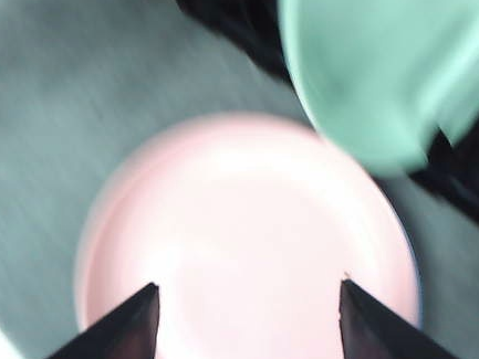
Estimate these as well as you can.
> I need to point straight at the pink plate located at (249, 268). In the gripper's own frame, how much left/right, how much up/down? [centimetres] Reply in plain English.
It's 0.1 cm to the right and 10.2 cm down.
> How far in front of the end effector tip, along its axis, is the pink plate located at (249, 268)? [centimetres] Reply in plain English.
Roughly 18.0 cm ahead of the tips.
